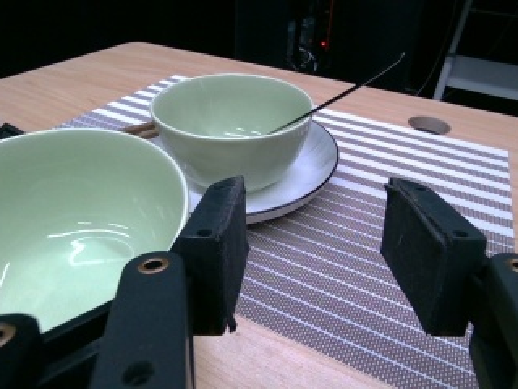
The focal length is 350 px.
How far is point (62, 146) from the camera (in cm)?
18.0
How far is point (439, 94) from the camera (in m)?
1.706
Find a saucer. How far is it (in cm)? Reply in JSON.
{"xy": [303, 172], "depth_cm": 30.7}
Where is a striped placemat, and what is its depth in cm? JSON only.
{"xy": [322, 295], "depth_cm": 21.7}
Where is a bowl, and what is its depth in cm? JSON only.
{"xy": [217, 111], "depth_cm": 31.7}
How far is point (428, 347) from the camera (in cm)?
19.3
